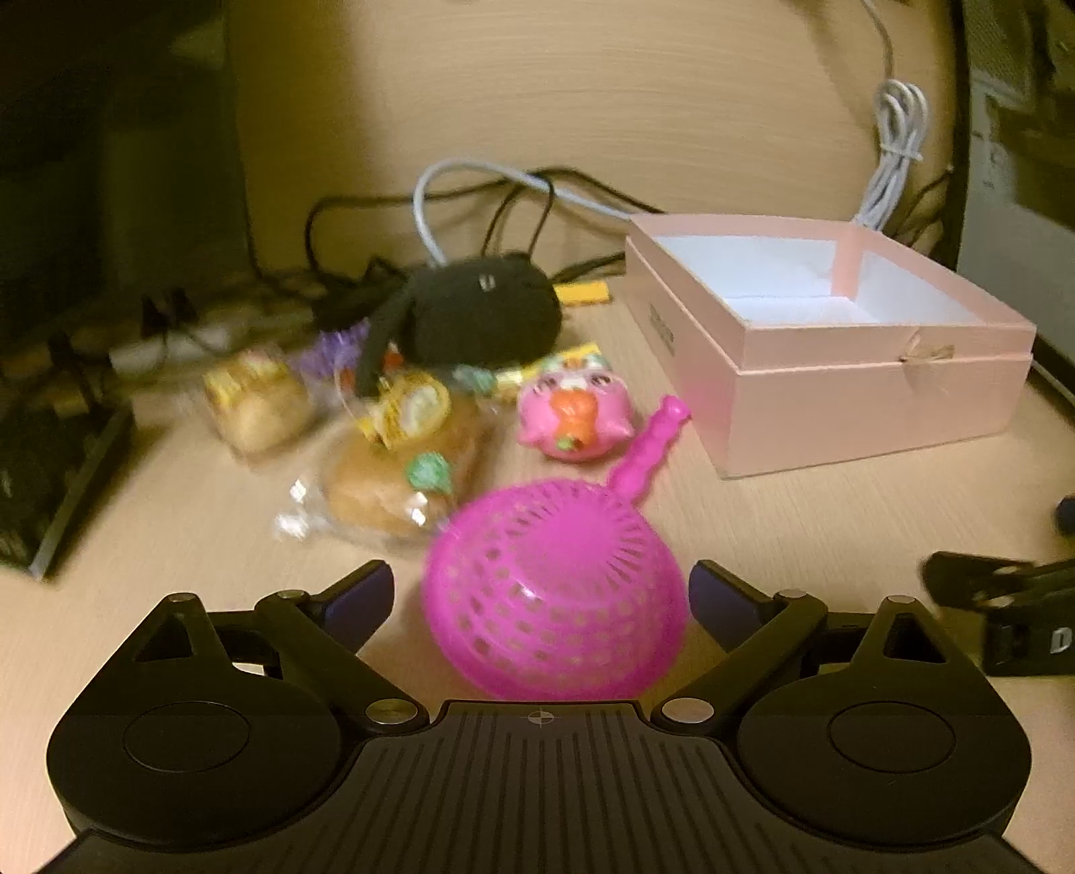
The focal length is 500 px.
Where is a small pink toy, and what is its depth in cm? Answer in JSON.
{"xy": [576, 408], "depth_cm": 19.6}
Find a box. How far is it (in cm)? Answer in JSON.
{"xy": [807, 341], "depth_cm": 16.6}
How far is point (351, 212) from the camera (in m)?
0.380
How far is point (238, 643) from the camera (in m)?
0.078
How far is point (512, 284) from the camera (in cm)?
23.9
